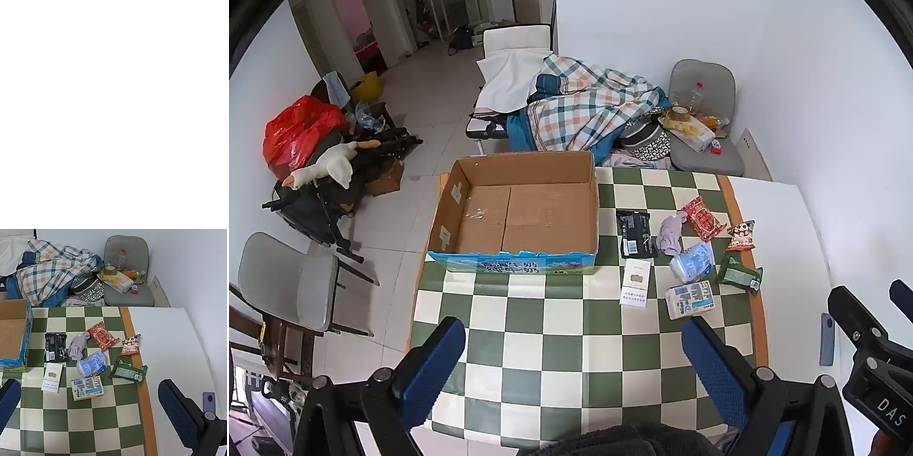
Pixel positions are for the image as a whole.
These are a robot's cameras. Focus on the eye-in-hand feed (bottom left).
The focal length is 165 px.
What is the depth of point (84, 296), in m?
1.286
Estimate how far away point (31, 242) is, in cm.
115.7
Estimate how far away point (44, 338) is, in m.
0.649
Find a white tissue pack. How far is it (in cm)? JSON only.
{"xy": [88, 388], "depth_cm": 50.6}
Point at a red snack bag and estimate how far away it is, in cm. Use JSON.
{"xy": [103, 336], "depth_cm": 63.9}
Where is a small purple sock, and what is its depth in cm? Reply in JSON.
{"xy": [79, 348], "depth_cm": 59.3}
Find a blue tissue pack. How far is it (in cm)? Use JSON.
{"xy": [92, 364], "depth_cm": 56.0}
